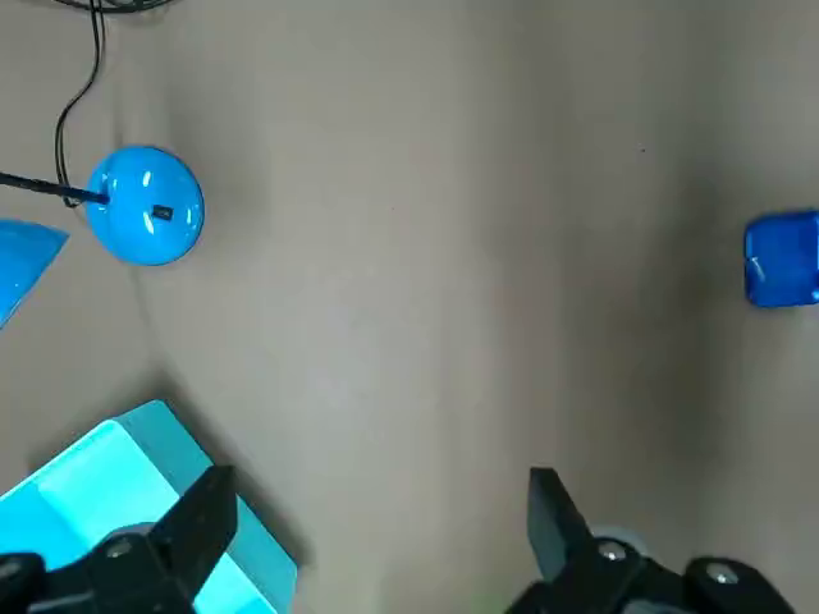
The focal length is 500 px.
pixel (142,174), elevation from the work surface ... 2.2 cm.
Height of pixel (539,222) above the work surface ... 0.0 cm.
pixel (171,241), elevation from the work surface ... 1.9 cm.
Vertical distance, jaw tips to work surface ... 46.2 cm.
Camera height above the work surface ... 60.7 cm.
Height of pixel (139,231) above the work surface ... 2.6 cm.
